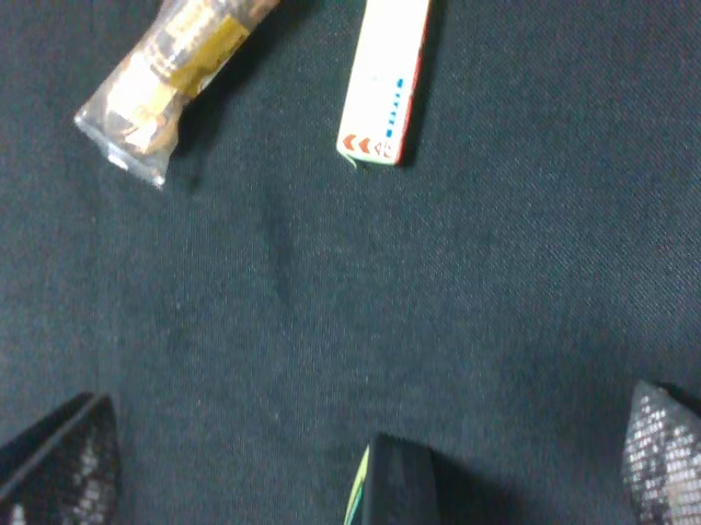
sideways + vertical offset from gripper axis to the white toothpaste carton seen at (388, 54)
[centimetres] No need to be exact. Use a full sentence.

Aligning the claw with the white toothpaste carton in the end effector's frame takes 2 centimeters to the right and 4 centimeters up.

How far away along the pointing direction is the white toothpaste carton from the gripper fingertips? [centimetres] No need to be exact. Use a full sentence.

Measured along the approach axis, the fingertips are short of the white toothpaste carton by 22 centimeters.

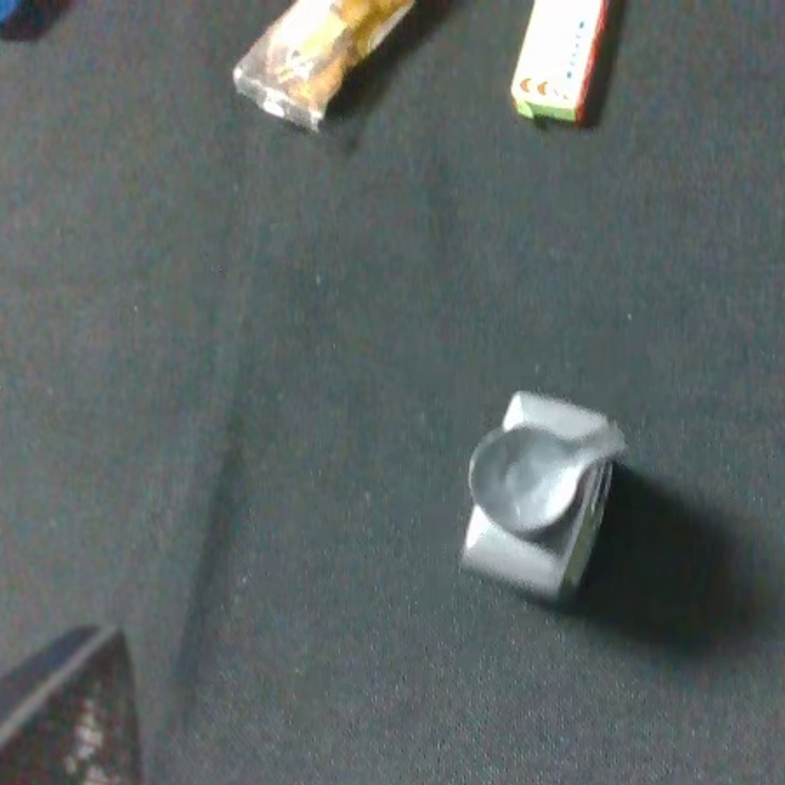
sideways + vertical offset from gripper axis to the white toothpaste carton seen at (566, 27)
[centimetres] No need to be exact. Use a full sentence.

Aligning the claw with the white toothpaste carton seen at (566, 27) in the end effector's frame takes 3 centimeters to the right and 5 centimeters up.

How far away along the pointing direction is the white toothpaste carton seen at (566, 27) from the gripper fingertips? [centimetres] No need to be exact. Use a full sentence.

Measured along the approach axis, the fingertips are short of the white toothpaste carton seen at (566, 27) by 39 centimeters.

